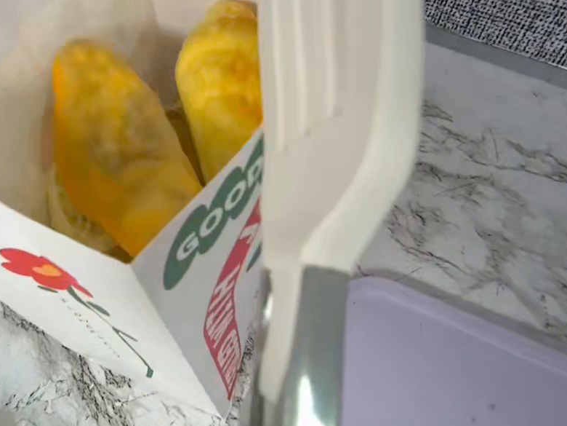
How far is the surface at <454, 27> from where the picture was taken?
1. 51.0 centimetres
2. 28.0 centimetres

1. 51.0 centimetres

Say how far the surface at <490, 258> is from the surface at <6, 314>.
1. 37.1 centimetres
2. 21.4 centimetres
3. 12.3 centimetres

1. 37.1 centimetres

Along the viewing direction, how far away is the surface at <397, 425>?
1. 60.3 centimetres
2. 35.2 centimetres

2. 35.2 centimetres

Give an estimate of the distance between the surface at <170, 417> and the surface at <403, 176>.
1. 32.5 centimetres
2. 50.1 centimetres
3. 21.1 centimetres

1. 32.5 centimetres

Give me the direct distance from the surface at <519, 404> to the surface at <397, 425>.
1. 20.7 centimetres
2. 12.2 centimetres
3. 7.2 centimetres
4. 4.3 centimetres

3. 7.2 centimetres

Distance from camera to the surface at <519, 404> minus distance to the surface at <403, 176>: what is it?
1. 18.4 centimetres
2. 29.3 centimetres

2. 29.3 centimetres

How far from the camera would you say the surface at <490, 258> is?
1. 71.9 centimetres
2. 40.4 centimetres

2. 40.4 centimetres

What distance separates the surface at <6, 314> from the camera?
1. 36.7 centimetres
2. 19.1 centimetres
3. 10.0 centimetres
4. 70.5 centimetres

1. 36.7 centimetres

